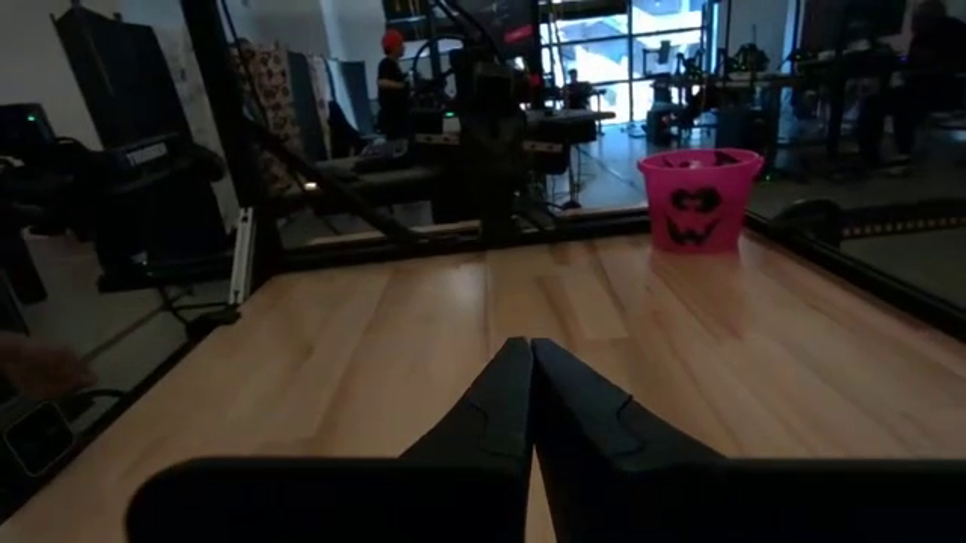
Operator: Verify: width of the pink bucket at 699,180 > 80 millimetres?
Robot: Yes.
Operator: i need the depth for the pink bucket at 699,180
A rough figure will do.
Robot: 0.60 metres.
